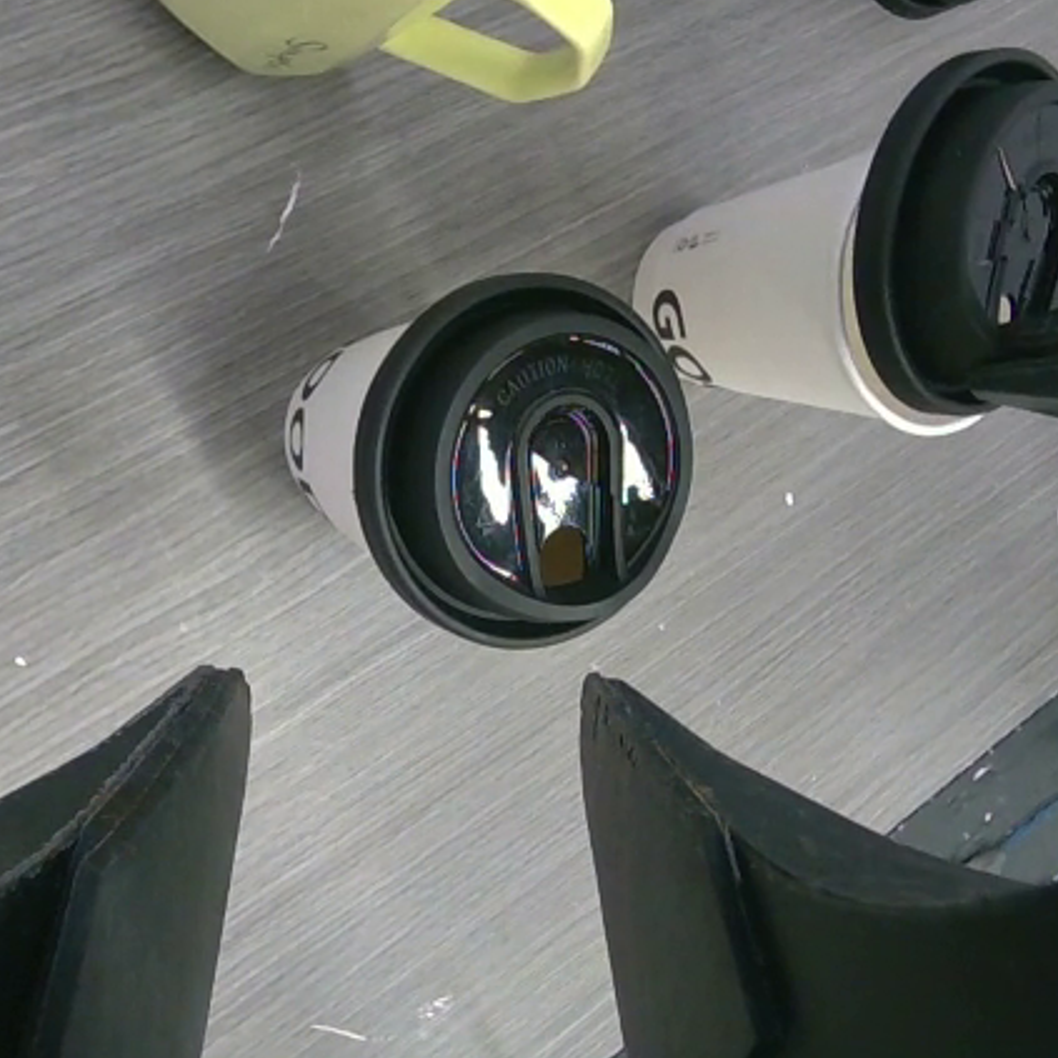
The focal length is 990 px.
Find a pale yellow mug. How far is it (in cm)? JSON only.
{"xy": [276, 16], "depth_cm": 22.3}
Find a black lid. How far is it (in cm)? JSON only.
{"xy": [521, 473], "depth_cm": 21.7}
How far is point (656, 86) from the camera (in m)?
0.352
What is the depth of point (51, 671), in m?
0.300
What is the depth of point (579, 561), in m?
0.234
